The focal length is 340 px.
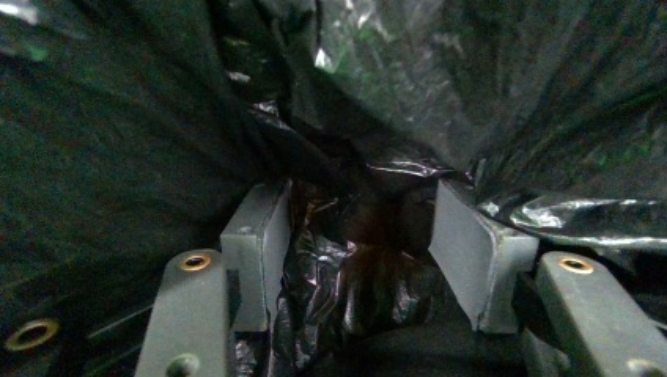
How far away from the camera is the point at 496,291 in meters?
0.077

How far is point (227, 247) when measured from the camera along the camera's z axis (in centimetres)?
7.3

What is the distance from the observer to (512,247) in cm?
7.3

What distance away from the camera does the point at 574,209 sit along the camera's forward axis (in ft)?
0.245
